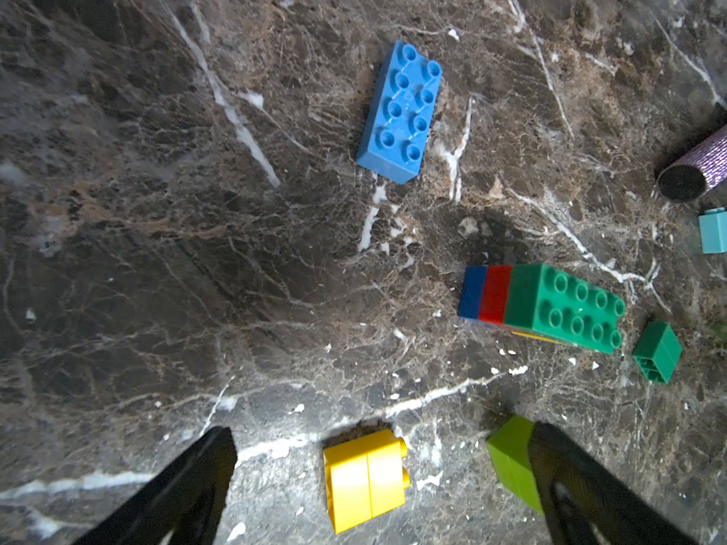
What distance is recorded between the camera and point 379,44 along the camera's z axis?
18.1 centimetres

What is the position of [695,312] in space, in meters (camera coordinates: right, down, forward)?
(0.350, 0.040, 0.306)

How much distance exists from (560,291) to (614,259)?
0.556 ft

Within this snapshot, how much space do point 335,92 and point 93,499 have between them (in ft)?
0.682

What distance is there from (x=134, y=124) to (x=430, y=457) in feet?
0.738

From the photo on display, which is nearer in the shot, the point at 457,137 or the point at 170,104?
the point at 170,104

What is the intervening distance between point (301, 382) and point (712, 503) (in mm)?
457

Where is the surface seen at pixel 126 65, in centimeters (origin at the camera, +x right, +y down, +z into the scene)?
(-10.4, -8.5, 13.7)

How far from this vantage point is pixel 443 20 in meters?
0.199

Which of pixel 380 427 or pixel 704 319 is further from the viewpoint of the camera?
pixel 704 319

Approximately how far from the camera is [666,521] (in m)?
0.058

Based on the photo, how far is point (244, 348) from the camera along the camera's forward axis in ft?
0.499

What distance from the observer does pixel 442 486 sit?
0.191 metres

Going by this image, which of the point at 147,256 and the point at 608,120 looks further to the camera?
the point at 608,120

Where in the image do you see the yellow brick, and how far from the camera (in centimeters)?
(366, 481), 15.7 centimeters

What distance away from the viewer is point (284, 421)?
158mm

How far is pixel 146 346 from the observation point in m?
0.138

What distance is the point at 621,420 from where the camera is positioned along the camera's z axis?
25.7 centimetres
